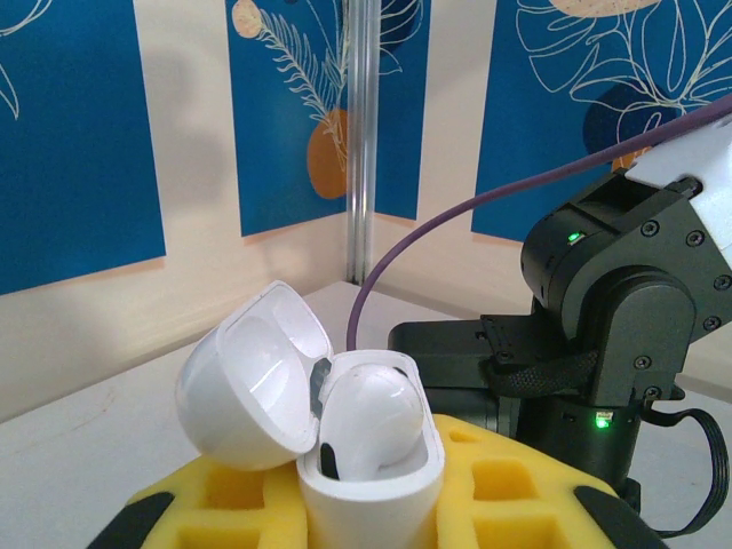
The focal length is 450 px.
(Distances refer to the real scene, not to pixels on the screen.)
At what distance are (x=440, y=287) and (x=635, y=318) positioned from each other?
0.676m

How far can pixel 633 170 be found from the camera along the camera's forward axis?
20.5cm

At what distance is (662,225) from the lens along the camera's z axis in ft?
0.551

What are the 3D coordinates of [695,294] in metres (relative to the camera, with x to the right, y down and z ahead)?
(0.129, 0.008, 0.174)

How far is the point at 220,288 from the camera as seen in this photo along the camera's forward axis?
695 mm

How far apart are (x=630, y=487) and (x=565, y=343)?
0.332 ft

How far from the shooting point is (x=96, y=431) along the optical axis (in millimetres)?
465

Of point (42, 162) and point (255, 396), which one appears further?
point (42, 162)

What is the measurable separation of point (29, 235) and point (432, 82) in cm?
61.4

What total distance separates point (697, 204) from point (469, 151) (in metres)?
0.607

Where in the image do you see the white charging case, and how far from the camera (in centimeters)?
[370,499], 5.6 centimeters

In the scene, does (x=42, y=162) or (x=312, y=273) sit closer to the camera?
(x=42, y=162)

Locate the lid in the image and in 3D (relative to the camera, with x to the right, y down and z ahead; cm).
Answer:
(246, 390), at (-1.6, 1.6, 6.0)

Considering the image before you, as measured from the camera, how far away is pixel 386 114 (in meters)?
0.824

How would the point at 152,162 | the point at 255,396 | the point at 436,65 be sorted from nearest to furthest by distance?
the point at 255,396, the point at 152,162, the point at 436,65

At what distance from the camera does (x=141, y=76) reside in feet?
1.746

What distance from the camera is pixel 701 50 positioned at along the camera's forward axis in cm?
53.1

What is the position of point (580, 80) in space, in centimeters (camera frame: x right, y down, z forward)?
(29.6, -26.7, 61.6)

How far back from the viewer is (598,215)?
197 millimetres
